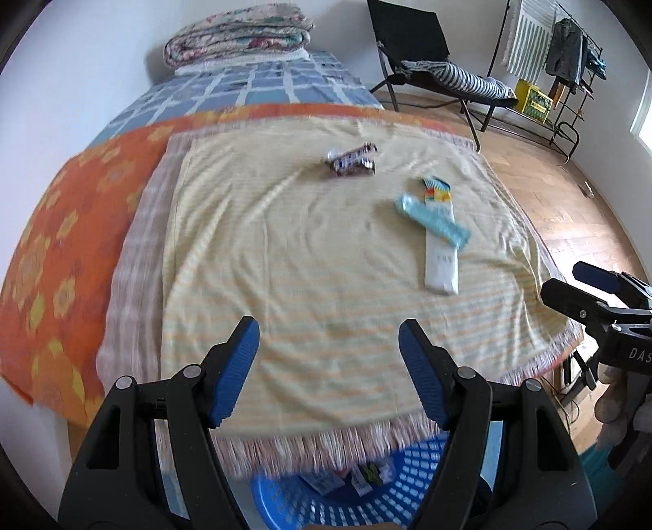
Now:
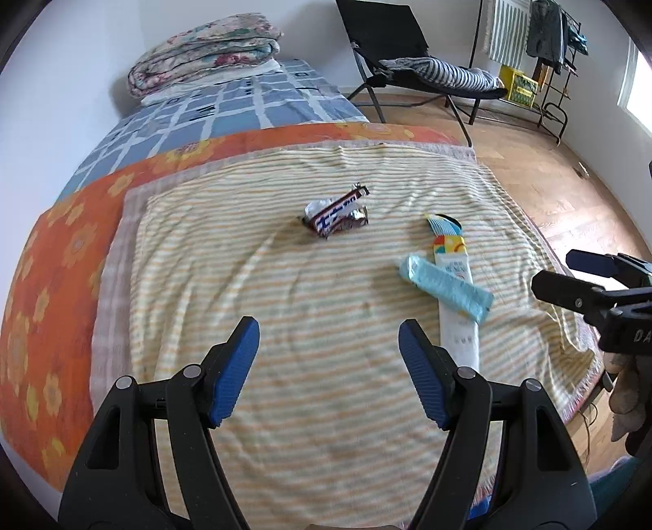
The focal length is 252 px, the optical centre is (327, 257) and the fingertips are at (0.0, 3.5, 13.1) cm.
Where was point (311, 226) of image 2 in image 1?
[331, 165]
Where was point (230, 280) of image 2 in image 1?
[262, 195]
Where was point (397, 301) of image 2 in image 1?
[393, 224]
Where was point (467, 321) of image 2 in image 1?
[448, 245]
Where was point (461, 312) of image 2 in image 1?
[443, 238]
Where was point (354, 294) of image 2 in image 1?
[359, 215]
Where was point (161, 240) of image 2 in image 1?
[204, 168]
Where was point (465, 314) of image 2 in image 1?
[446, 240]
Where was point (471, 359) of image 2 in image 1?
[450, 274]
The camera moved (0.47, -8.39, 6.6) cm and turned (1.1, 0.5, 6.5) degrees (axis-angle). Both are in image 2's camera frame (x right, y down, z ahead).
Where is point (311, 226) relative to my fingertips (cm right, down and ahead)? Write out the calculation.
In image 1: (331, 165)
Lens distortion: too large to triangulate
Depth ≈ 26.3 cm
Right of the camera = (x − centre x) × depth ÷ focal length = (311 − 327) × 26.3 ÷ 252 = -1.7 cm
Down from the camera = (y − centre y) × depth ÷ focal length = (226 − 257) × 26.3 ÷ 252 = -3.2 cm
From the fingertips = (right, down, depth) − fingertips = (-1.7, -3.2, 26.3) − (0.0, 3.5, 13.1) = (-1.7, -6.7, 13.2) cm
Between the fingers? no
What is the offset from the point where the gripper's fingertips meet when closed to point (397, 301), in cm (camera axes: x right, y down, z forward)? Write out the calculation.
In image 1: (393, 224)
Lens distortion: small
With the camera's turn undone = (393, 224) rotated by (-1.1, -0.5, -6.5) degrees = (387, 222)
Shift in y = 222 − 301 = -79 px
Pixels from centre = 222 − 257 = -35 px
Depth = (focal length × move down − pixels from centre × move ahead) ÷ shift = (252 × (-8.39) − (-35) × 6.6) ÷ (-79) = (-2114.28 − (-231)) ÷ (-79) = -1883.28 ÷ (-79) = 23.8 cm
Right of the camera ≈ 7.0 cm
Down from the camera ≈ 4.3 cm
From the fingertips = (right, down, depth) − fingertips = (7.0, 4.3, 23.8) − (0.0, 3.5, 13.1) = (7.0, 0.8, 10.7) cm
Between the fingers? no
